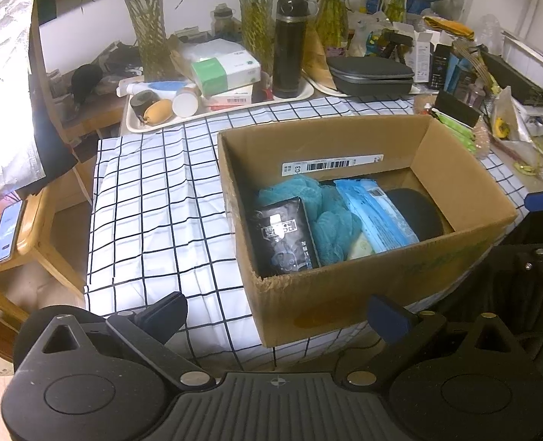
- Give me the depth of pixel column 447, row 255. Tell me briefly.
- The depth of pixel column 447, row 255 is 0.208 metres.
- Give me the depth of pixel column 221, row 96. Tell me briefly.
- The depth of pixel column 221, row 96 is 0.556 metres.
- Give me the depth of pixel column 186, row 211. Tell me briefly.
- The depth of pixel column 186, row 211 is 0.402 metres.
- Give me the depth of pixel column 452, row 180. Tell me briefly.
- The depth of pixel column 452, row 180 is 0.279 metres.
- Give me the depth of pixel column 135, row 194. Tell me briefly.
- The depth of pixel column 135, row 194 is 0.427 metres.
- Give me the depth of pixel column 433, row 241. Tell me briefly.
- The depth of pixel column 433, row 241 is 0.180 metres.
